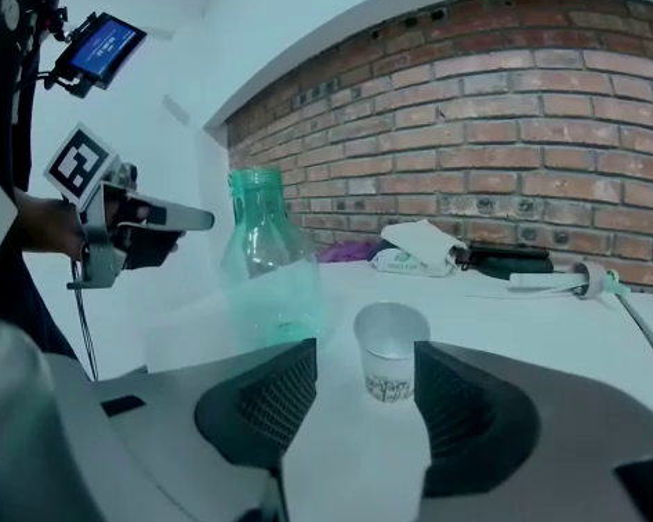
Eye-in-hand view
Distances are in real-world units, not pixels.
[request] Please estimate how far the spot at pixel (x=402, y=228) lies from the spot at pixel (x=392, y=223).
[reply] ~4.1 inches.
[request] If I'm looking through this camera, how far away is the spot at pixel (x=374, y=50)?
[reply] ~16.4 inches.
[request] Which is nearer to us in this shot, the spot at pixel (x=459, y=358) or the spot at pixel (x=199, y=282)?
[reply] The spot at pixel (x=459, y=358).
